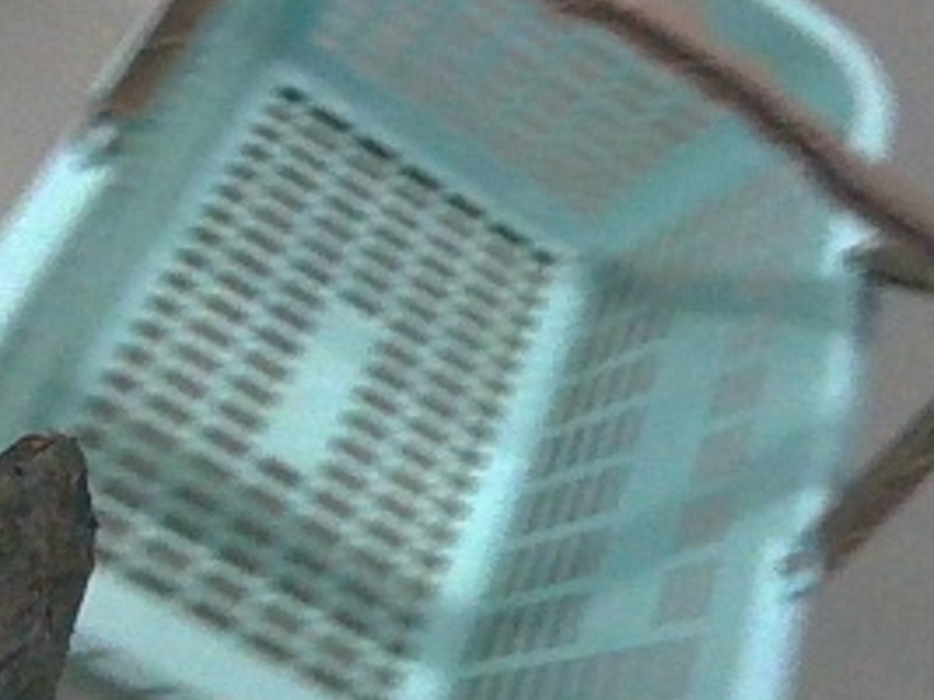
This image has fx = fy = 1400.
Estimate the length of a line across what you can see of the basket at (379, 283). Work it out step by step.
Physical size ≈ 28.2 cm
Opposite edges: (97, 88), (817, 585)
Apparent size = √((817 - 97)² + (585 - 88)²) = 875 px
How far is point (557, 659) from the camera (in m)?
0.561
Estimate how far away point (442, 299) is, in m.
0.699
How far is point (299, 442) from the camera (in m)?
0.635
